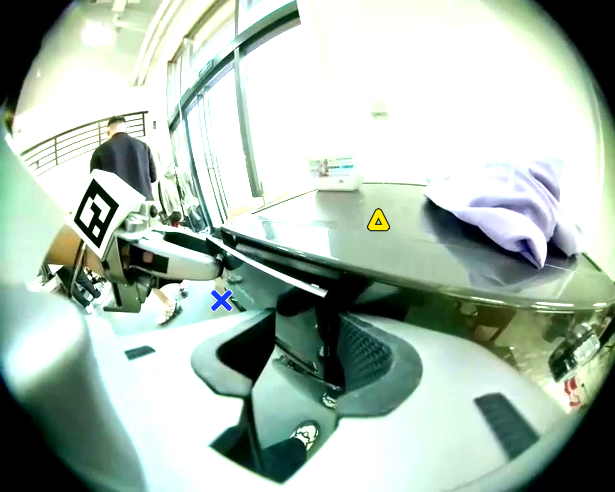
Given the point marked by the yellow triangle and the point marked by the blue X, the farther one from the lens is the point marked by the blue X.
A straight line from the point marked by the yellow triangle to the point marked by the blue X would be 135 cm long.
